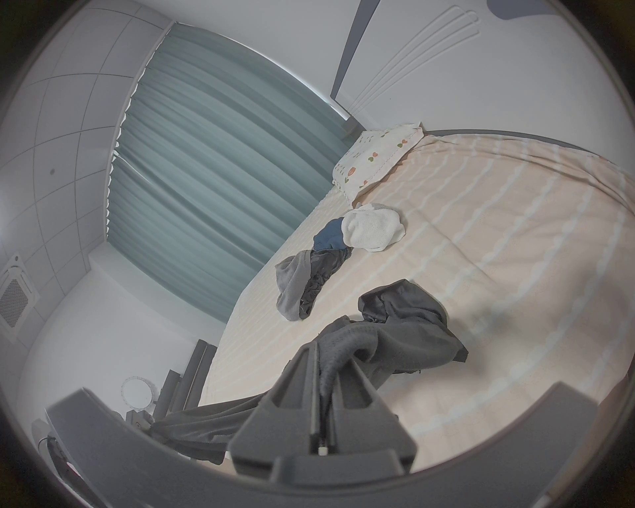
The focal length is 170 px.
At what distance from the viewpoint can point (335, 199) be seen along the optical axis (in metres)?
1.006

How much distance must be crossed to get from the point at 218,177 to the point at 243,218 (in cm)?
48.2

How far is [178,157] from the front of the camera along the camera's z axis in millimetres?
1294

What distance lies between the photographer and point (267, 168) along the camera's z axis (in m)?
1.447

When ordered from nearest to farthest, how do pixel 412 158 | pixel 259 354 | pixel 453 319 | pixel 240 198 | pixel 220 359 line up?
pixel 453 319
pixel 412 158
pixel 259 354
pixel 220 359
pixel 240 198

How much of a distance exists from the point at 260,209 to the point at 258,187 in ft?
0.765

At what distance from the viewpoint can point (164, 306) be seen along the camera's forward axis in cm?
210.7

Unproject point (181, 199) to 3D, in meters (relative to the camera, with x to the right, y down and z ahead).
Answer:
(-1.508, -0.603, 1.543)

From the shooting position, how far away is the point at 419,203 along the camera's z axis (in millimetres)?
390

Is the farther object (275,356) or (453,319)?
(275,356)

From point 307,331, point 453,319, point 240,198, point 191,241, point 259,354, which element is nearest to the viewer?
point 453,319

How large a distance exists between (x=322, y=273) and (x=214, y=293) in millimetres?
2400

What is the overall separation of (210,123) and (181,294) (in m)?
2.527

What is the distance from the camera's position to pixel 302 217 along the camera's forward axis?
1.714 m

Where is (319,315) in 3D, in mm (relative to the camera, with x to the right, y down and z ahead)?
(7, 175, 473)

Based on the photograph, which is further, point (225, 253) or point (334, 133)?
point (225, 253)

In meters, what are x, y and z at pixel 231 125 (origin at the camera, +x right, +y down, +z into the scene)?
(-0.764, -1.149, 1.205)

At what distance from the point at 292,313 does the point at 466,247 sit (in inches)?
18.50

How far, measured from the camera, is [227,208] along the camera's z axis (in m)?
1.635

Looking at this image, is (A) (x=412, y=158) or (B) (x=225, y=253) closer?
(A) (x=412, y=158)

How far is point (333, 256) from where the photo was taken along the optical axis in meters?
0.528

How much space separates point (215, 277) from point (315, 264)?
7.047 ft

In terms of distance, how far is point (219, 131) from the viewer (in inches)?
48.05
